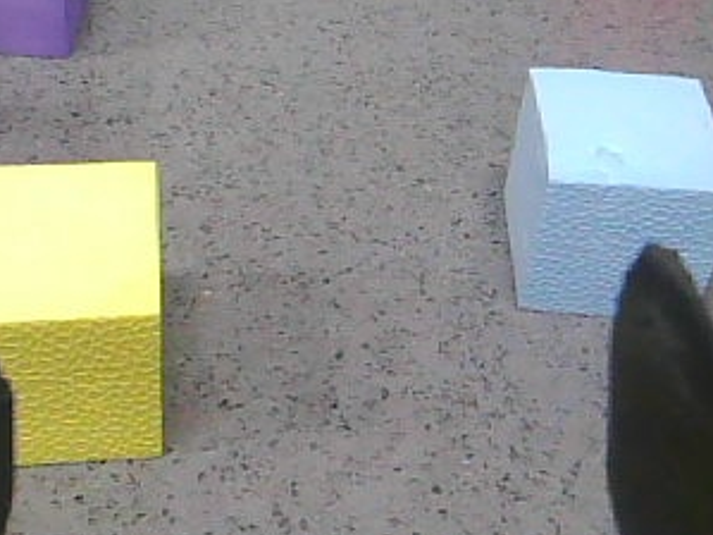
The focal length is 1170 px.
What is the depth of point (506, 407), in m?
0.36
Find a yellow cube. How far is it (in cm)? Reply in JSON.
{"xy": [41, 247], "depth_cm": 31.6}
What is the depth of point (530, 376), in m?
0.37
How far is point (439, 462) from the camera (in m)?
0.34
